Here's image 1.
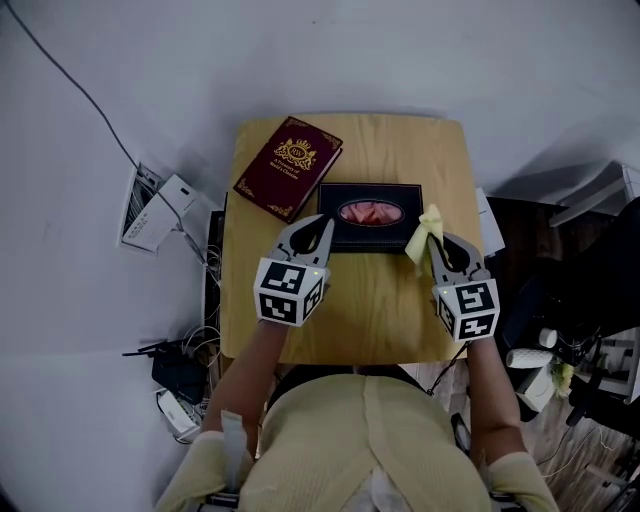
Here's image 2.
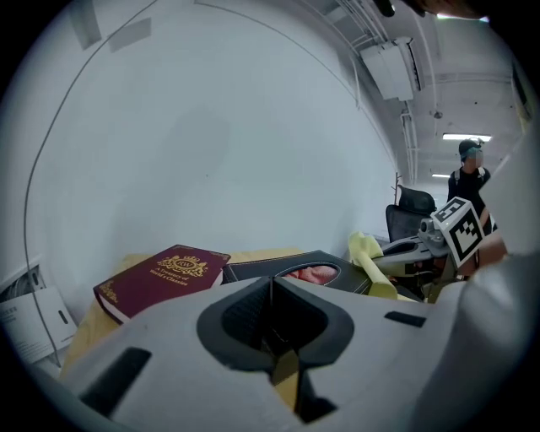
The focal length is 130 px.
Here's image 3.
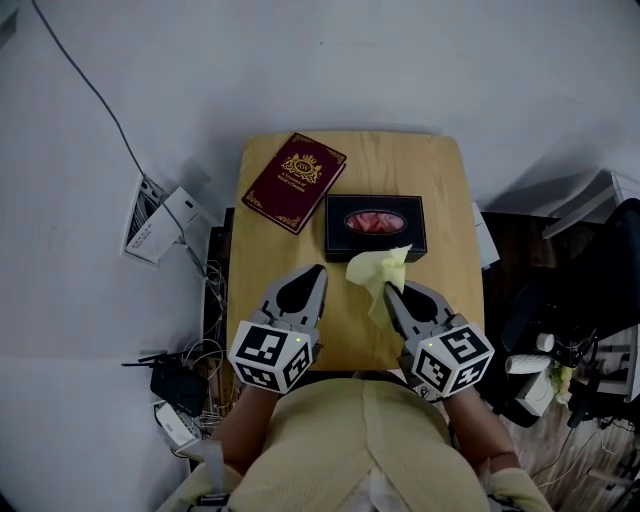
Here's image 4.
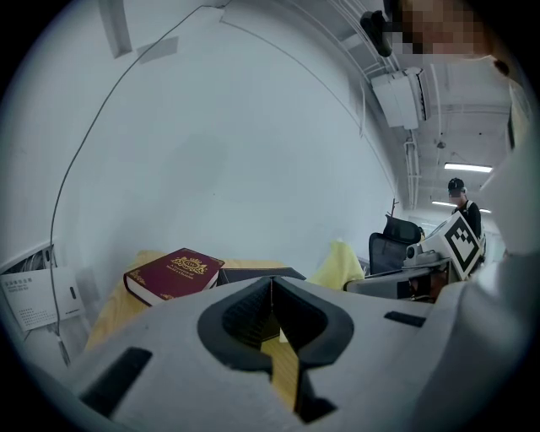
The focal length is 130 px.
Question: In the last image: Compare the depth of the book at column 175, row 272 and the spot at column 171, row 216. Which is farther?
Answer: It's the spot at column 171, row 216.

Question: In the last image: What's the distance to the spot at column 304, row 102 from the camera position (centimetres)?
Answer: About 66.7 cm.

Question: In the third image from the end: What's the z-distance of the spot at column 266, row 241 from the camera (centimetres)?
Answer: Maybe 55.8 cm.

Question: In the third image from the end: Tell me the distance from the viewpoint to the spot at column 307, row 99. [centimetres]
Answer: Estimated at 58.4 cm.

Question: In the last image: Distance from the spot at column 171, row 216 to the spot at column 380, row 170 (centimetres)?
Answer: 246.8 cm

